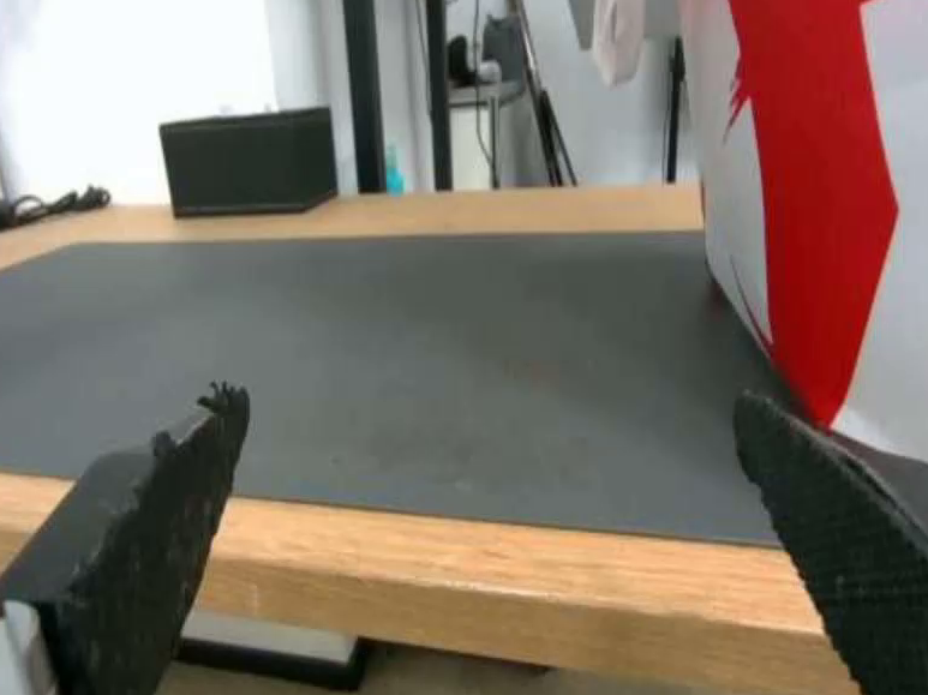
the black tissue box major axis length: 22.9 centimeters.
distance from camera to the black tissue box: 77.4 centimeters.
